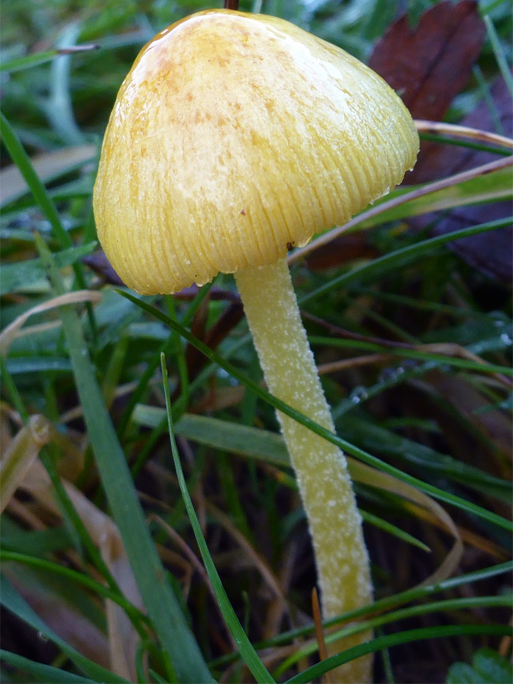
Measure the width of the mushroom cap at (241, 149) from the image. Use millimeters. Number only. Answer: 26
